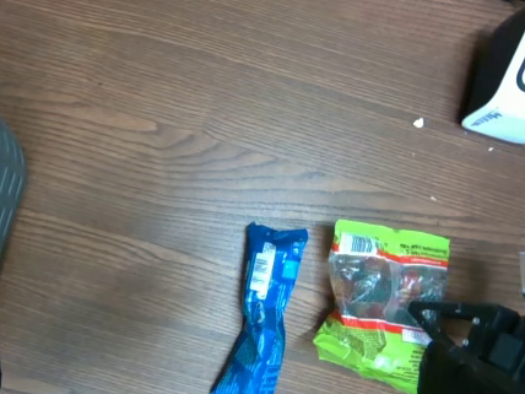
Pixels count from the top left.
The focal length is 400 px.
The forward distance from the fingertips along the gripper's axis to the blue packet near column 242, row 392 is 202 millimetres.
Centering the claw on the blue packet near column 242, row 392 means moving it 37 millimetres right and 244 millimetres down.
